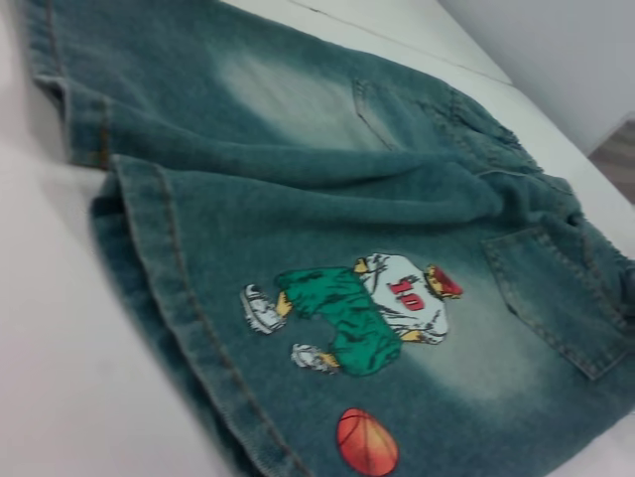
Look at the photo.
The hem at (x=169, y=268) appears at a camera distance of 8.8 inches.
The z-distance from the camera to the spot at pixel (x=149, y=448) is 7.1 inches.
The depth at the spot at pixel (x=140, y=259) is 8.6 inches.
